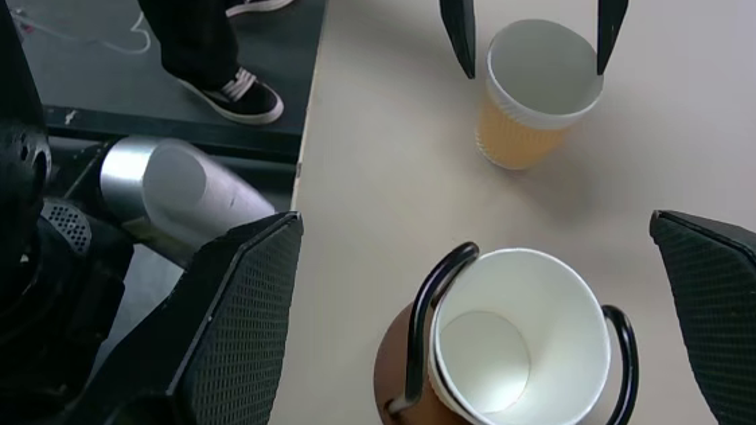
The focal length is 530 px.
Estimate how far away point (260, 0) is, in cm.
125.6
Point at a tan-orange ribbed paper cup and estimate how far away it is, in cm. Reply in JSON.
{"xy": [545, 82], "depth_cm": 34.8}
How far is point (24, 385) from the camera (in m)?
0.334
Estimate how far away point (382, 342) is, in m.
0.307
